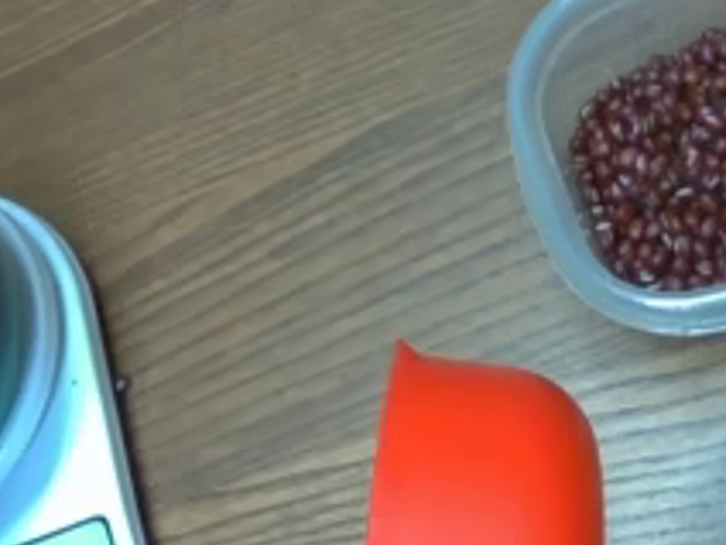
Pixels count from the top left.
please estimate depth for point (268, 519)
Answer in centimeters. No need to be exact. The camera is 40 centimeters from point (268, 519).
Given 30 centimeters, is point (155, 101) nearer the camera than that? No
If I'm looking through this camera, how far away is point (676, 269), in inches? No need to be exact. Somewhere near 13 inches.
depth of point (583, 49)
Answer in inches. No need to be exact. About 14 inches.
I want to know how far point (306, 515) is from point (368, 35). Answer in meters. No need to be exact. approx 0.19 meters
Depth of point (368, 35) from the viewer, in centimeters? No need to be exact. Its depth is about 45 centimeters.
